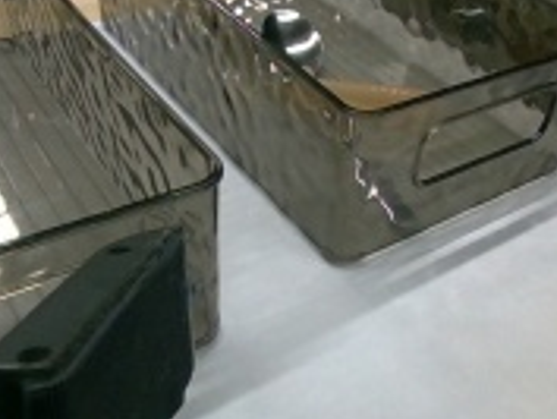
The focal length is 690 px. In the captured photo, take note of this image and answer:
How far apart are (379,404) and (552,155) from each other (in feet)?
0.56

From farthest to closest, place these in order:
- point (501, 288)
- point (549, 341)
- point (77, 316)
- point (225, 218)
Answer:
point (225, 218) > point (501, 288) > point (549, 341) > point (77, 316)

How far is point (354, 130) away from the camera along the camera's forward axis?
0.792 ft

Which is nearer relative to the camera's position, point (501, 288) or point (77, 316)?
point (77, 316)

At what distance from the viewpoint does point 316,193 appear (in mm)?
279

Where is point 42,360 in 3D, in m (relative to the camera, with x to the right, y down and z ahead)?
(-0.023, 0.015, 0.071)

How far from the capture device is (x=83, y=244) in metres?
0.19

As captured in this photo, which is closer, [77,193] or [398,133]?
[398,133]

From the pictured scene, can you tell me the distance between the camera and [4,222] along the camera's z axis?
300 millimetres

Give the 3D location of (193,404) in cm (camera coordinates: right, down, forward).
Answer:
(-2.7, 6.6, 23.5)

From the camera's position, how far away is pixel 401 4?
0.43 metres

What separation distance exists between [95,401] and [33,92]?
1.079 feet

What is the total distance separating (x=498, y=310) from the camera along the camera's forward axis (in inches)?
10.63

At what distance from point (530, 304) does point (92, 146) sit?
0.21m

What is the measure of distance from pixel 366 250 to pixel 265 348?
0.06 m

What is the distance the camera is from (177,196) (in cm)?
20.1

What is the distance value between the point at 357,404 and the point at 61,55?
20.7cm

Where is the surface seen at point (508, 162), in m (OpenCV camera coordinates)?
(0.108, -0.022, 0.308)

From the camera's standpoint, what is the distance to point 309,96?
0.839 ft

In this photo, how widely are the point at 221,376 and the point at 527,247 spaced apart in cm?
14.9

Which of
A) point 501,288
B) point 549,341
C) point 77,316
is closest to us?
point 77,316

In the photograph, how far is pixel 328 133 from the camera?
0.25 meters

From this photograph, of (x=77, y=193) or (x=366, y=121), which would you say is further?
(x=77, y=193)
